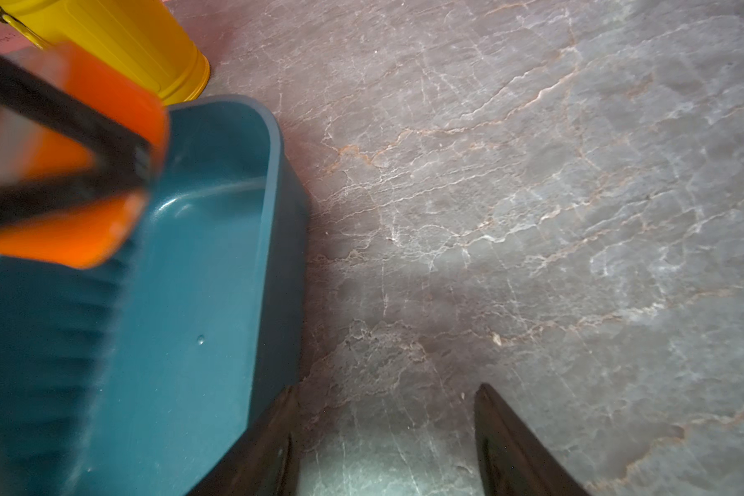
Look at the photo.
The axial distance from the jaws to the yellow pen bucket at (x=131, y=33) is 20 cm.
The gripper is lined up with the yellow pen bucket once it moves 20 cm left and 13 cm up.
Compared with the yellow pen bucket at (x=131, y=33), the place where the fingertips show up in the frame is lower.
